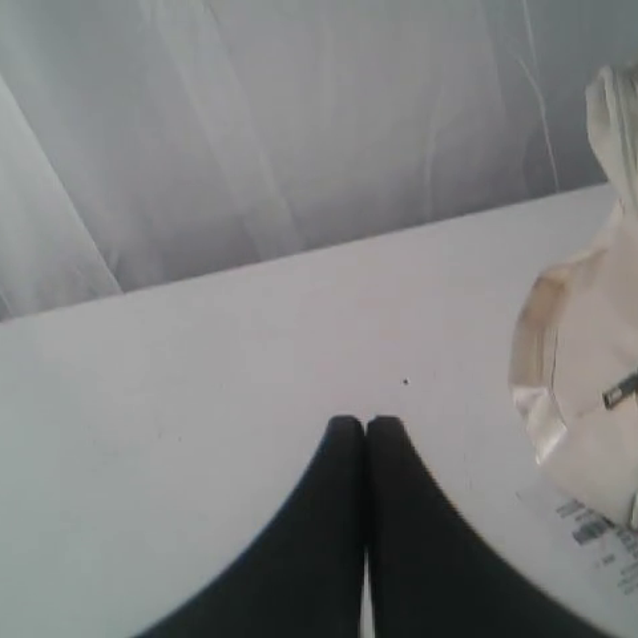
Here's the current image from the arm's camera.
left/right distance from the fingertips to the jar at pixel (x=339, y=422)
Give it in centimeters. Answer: Not found.
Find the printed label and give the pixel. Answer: (x=624, y=558)
